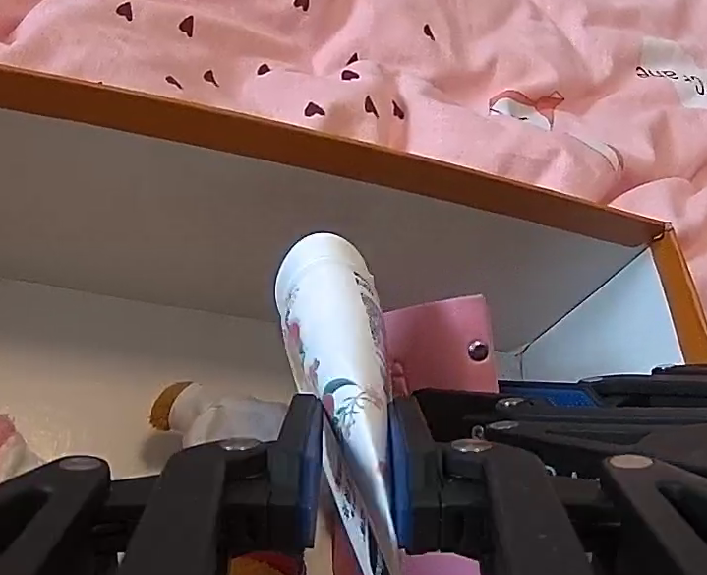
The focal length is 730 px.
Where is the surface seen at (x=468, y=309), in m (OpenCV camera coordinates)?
(0.036, 0.007, 0.228)

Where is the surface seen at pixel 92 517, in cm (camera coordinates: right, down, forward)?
(-3.2, 2.8, 8.3)

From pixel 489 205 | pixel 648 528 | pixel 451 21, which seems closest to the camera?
pixel 648 528

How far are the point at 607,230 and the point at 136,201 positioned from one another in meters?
0.18

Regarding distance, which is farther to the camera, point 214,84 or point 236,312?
point 214,84

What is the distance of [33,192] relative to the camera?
8.95 inches

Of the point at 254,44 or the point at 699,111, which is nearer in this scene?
the point at 254,44

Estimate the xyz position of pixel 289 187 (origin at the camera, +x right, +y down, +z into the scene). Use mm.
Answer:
(-21, -33, 239)

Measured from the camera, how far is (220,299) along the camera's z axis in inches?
11.71

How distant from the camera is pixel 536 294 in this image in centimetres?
31.5

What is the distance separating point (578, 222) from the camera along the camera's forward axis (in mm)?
270

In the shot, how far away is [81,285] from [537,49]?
0.40 meters

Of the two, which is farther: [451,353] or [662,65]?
[662,65]

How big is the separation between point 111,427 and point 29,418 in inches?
1.22

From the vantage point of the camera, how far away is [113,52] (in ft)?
1.03

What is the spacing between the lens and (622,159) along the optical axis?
43.0cm

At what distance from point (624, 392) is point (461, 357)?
5.3 cm

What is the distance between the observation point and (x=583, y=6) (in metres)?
0.62

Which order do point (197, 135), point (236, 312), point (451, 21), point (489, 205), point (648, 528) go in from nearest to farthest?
point (648, 528), point (197, 135), point (489, 205), point (236, 312), point (451, 21)

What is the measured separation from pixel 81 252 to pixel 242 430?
0.09 metres

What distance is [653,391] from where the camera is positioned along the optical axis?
20.9 centimetres

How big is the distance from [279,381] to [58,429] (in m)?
0.09

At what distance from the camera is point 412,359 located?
228 millimetres
